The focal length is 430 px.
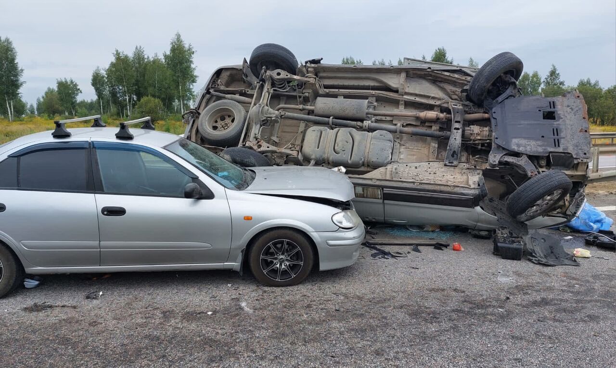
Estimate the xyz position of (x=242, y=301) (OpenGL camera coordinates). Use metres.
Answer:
(-0.58, -1.04, -3.78)

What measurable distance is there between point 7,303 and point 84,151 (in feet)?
4.91

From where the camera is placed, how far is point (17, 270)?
3850mm

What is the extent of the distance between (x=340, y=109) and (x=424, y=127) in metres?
1.42

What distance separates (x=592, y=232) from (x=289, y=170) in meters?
4.61

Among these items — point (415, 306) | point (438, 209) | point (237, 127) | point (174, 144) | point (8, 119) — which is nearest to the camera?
point (415, 306)

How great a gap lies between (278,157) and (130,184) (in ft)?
10.4

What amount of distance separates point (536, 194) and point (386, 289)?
93.4 inches

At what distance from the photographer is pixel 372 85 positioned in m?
7.53

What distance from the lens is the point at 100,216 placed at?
3779 mm

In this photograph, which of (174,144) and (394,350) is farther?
(174,144)

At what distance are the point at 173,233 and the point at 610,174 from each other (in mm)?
6880

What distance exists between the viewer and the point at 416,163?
625 cm

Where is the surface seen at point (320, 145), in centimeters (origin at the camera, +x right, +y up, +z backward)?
(20, 59, -656)

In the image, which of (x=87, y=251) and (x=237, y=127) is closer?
(x=87, y=251)

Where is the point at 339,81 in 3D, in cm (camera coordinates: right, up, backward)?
(57, 184, -764)

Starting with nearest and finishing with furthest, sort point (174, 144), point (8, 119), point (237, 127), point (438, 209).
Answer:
point (174, 144), point (438, 209), point (237, 127), point (8, 119)

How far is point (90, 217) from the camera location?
3.77 meters

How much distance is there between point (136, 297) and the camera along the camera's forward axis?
3895 millimetres

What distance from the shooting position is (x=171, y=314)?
3545 millimetres

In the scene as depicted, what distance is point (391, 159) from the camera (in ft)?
21.6

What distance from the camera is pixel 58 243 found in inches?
149

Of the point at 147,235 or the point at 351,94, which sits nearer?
the point at 147,235
